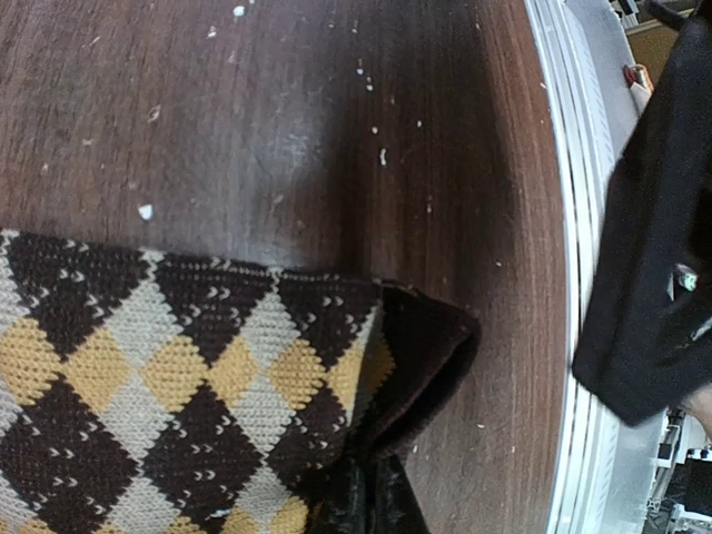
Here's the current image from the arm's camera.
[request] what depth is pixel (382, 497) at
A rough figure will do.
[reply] 3in
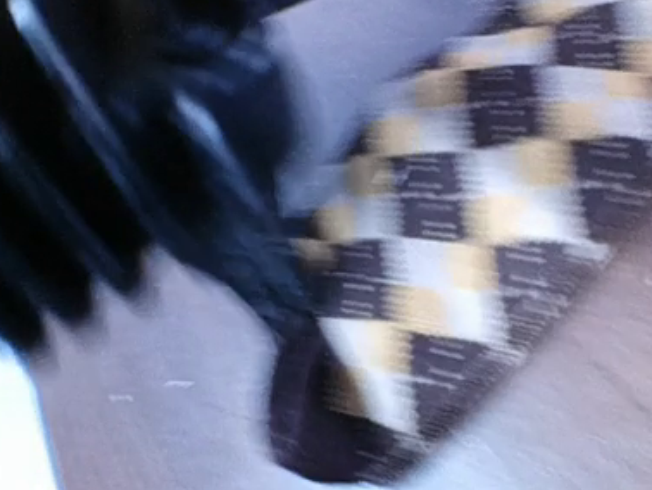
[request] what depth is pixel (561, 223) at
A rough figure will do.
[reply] 5in
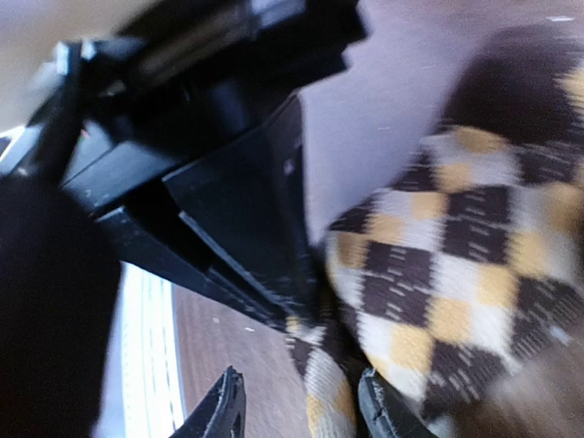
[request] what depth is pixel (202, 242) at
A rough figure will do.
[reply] 3in
